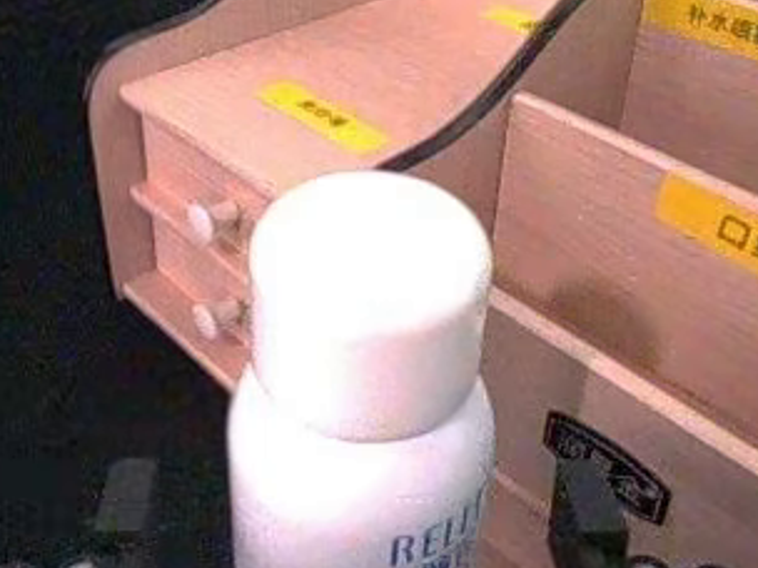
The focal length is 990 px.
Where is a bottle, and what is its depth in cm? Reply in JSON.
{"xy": [357, 417], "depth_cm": 13.9}
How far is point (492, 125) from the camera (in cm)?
26.6
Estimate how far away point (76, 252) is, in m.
0.379
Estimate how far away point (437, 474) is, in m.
0.145
